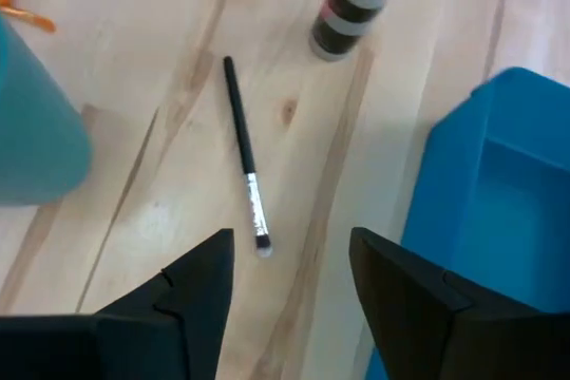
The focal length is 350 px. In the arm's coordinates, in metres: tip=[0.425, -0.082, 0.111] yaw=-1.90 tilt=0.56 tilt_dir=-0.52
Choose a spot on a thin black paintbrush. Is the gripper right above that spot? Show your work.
Thin black paintbrush: at (263, 242)
Spot straight below the gripper: (261, 251)
Offset right in the picture ≈ 0.001 m
Offset up in the picture ≈ 0.006 m
Picture right, in the arm's axes = (cos(yaw), sin(yaw)) = (cos(-1.90), sin(-1.90)) = (-0.323, -0.946)
Picture up, in the arm's axes = (-sin(yaw), cos(yaw)) = (0.946, -0.323)
Move = offset right × picture right + offset up × picture up = 0.001 × (-0.323, -0.946) + 0.006 × (0.946, -0.323) = (0.005, -0.003) m
Goal = tip + move = (0.425, -0.082) + (0.005, -0.003) = (0.430, -0.085) m
Distance to move = √(0.005² + (-0.003)²) = 0.006 m
Lined up (within 0.02 m)? 0.006 < 0.02, so yes
